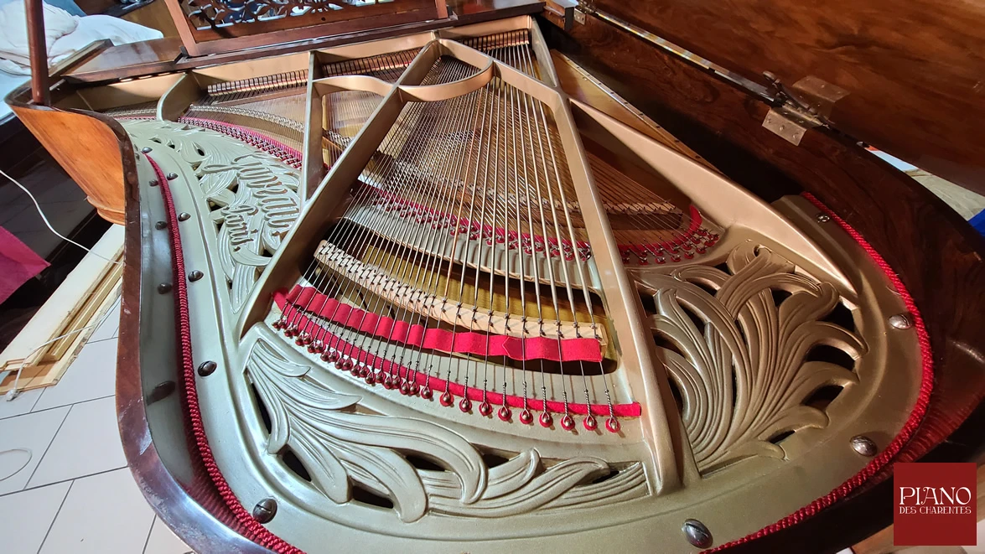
<question>What is the maximum extent of the red cloth ribbon at x=441, y=334?
(A) 44.6 cm
(B) 73.4 cm</question>
<answer>A</answer>
<question>What's the distance from my viewpoint to the ornate floral carving on plate at x=394, y=441?
(A) 65.2 cm
(B) 29.8 cm</question>
<answer>A</answer>
<question>Range to the metal hinge plate at x=800, y=106?
(A) 133.3 cm
(B) 198.0 cm
(C) 89.7 cm</question>
<answer>C</answer>
